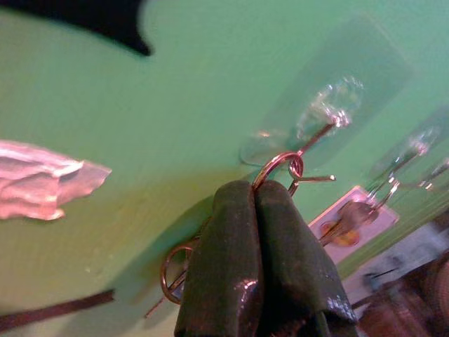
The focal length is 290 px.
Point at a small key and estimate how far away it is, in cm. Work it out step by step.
Pixel: (356, 214)
Endpoints: (340, 209), (350, 230)
Size in the image = √((350 - 340)² + (230 - 209)²) = 23 px
Actual size ≈ 1.6 cm
Distance = focal length · actual size / size in the image = 290 · 1.6 / 23 = 20.2 cm
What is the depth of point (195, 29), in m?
0.066
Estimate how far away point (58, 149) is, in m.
0.071
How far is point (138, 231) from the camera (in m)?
0.109
